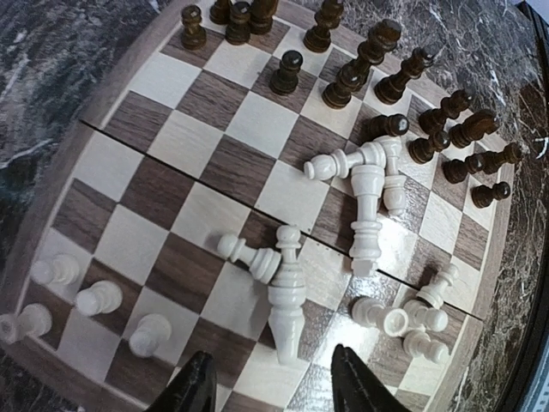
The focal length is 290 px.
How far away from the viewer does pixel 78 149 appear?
0.440ft

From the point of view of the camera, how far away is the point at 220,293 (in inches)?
5.31

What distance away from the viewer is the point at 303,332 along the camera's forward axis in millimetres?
137

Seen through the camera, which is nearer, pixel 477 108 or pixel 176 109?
pixel 176 109

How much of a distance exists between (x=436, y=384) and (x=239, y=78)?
0.221m

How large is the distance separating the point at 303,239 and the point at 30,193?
0.174 m

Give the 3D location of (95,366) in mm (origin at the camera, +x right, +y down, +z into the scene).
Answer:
(-89, 82, 119)

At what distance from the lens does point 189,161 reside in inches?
5.60

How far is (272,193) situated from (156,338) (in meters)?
0.087

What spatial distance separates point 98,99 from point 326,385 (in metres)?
0.200

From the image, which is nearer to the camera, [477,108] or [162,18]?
[162,18]

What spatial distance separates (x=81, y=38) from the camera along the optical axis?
17.0 cm

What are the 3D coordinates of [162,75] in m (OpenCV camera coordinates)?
(-0.059, -0.074, 0.148)

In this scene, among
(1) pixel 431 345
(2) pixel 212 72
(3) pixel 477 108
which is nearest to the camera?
(1) pixel 431 345

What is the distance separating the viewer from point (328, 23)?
140mm

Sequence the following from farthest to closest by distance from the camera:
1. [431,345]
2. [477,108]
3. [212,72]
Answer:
[477,108]
[212,72]
[431,345]

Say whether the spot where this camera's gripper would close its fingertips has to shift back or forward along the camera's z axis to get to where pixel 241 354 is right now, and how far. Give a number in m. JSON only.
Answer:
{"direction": "forward", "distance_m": 0.039}

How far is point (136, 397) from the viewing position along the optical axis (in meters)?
0.120

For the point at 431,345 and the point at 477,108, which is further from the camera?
the point at 477,108

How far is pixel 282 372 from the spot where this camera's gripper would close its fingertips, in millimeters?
50

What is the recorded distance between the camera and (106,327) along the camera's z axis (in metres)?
0.124

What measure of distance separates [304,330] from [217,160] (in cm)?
9.6

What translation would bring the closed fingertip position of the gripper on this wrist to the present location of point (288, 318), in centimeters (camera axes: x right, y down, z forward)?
(0.7, -0.5, 3.1)

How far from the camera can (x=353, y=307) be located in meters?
0.141

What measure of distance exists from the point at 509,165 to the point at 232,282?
22.6cm

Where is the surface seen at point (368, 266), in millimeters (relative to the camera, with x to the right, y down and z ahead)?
(48, 28, 133)

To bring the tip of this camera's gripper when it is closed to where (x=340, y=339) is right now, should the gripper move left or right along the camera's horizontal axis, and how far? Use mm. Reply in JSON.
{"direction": "right", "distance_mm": 35}
